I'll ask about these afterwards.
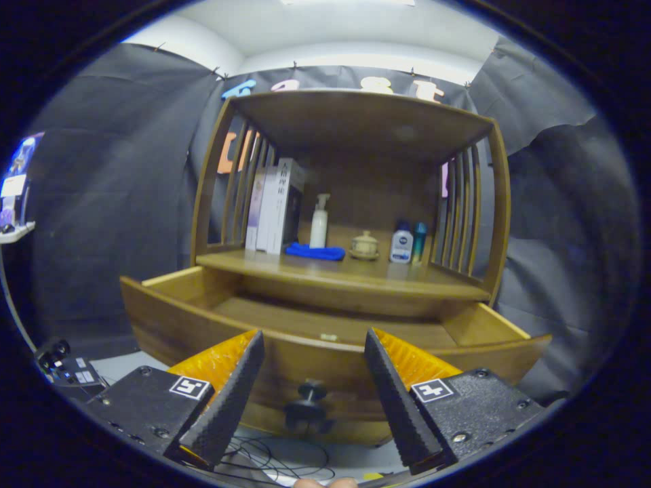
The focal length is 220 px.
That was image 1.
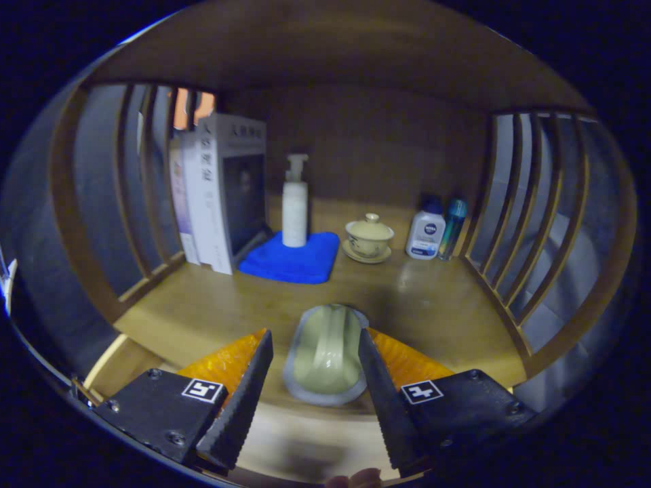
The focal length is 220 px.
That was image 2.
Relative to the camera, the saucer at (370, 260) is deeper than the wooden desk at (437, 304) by 8.9 centimeters.
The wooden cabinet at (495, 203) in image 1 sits 30.0 centimeters from the camera.
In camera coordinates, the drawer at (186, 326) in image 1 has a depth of 16.2 centimeters.
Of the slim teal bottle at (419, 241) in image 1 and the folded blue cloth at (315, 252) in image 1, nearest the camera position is the folded blue cloth.
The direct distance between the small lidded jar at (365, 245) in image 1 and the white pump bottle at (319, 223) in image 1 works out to 14.7 centimeters.
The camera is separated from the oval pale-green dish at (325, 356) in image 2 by 14.1 centimeters.
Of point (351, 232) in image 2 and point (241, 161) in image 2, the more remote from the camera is point (351, 232) in image 2.
